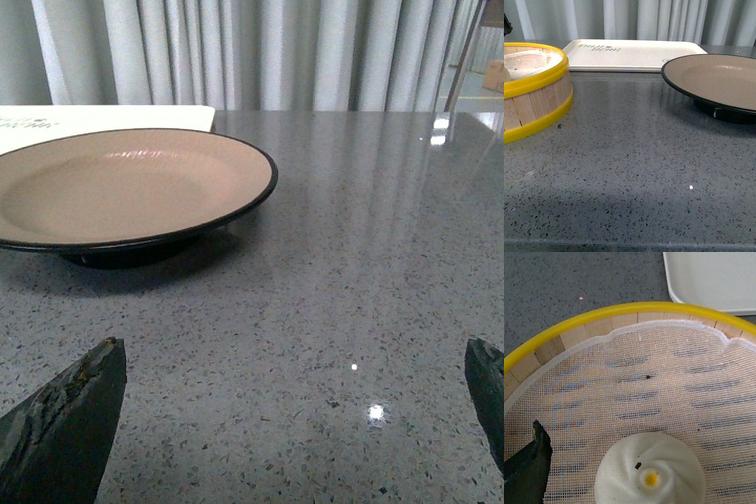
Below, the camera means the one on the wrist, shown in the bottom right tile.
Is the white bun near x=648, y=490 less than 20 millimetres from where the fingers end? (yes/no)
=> No
